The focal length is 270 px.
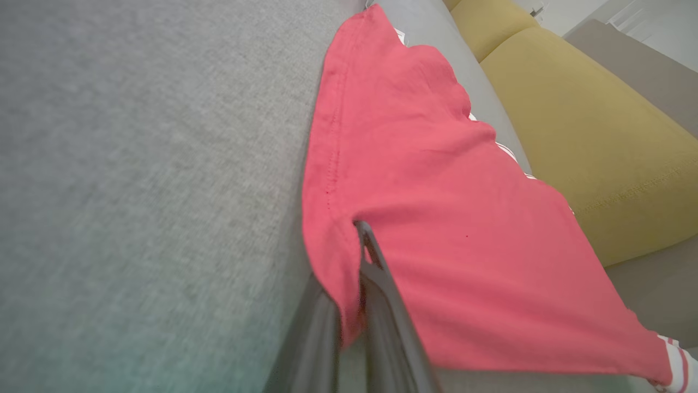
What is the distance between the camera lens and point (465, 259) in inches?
5.86

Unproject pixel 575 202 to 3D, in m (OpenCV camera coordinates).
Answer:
(0.575, -0.018, 0.664)

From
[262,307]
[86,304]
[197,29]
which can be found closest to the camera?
[86,304]

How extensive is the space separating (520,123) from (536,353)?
1018 millimetres

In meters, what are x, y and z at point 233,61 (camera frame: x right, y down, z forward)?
(-0.054, -0.069, 0.122)

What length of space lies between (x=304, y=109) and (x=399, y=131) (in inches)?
2.70

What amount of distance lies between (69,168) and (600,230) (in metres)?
0.925

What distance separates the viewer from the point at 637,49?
1.035 meters

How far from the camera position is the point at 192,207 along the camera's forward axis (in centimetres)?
8.5

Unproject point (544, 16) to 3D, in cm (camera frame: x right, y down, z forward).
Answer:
(127.2, -126.2, 166.5)

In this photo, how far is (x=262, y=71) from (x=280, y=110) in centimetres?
2.4

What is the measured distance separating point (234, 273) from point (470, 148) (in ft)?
0.689

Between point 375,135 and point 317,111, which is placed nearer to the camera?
point 317,111

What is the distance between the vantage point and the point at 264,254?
0.307 feet

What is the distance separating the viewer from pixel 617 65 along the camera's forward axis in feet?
3.539

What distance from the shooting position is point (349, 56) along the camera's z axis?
0.185 m

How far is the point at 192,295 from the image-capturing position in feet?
0.251

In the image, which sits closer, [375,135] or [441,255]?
[441,255]

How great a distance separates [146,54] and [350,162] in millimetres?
93

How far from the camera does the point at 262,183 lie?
0.341ft

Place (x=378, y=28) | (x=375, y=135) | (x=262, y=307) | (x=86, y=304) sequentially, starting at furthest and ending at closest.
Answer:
(x=378, y=28) → (x=375, y=135) → (x=262, y=307) → (x=86, y=304)

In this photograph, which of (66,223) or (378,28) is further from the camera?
(378,28)

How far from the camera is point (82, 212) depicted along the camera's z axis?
0.068 m
